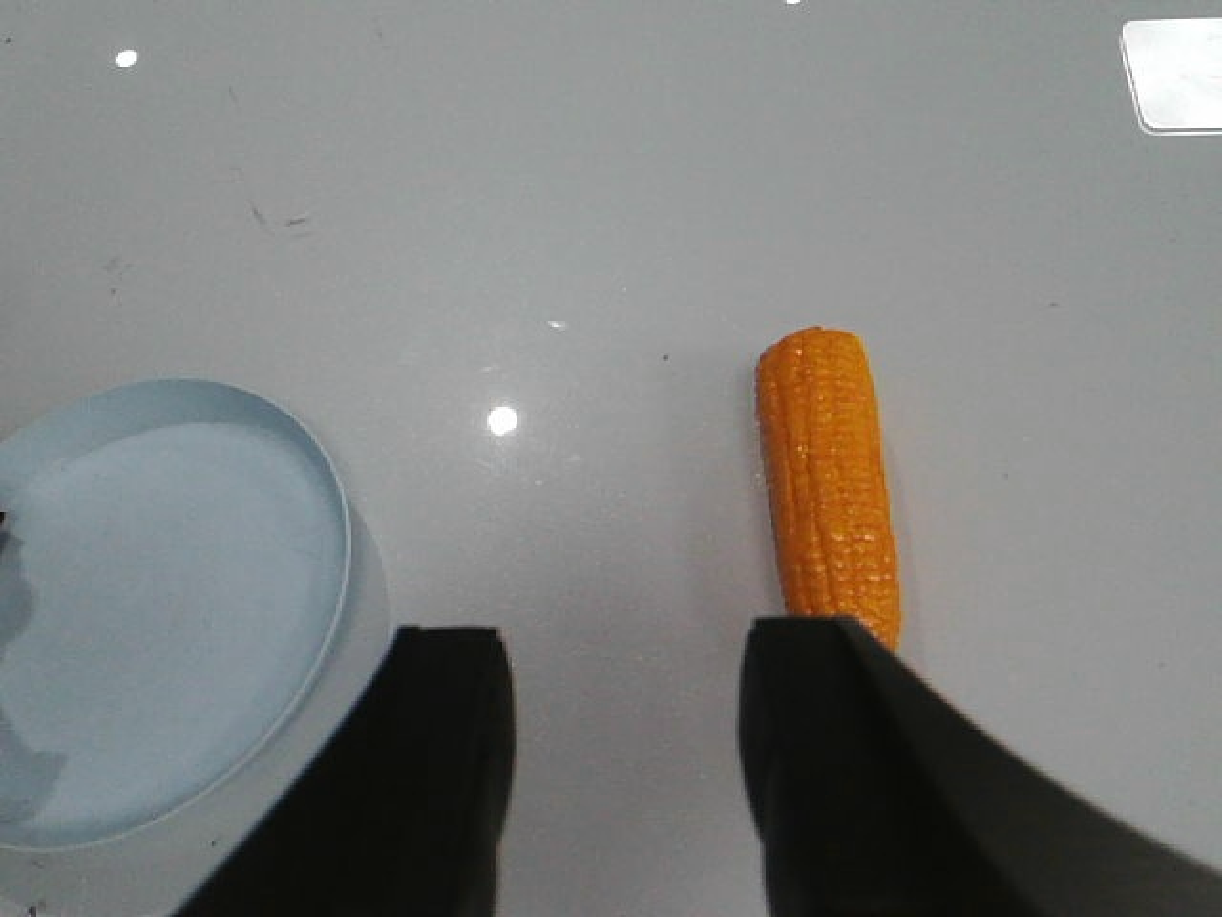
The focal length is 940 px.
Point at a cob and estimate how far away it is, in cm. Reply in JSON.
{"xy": [827, 490], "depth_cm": 32.2}
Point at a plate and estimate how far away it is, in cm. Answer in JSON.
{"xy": [117, 591], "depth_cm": 37.9}
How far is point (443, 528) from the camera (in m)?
0.377
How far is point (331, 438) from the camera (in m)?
0.403
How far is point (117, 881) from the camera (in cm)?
32.6
